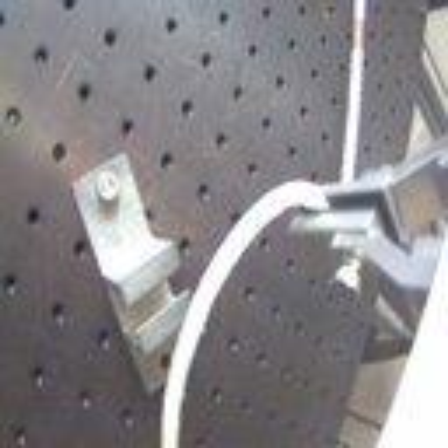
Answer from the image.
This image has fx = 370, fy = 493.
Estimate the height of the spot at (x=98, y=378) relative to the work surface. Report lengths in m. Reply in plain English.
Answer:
Its height is 0.000 m.
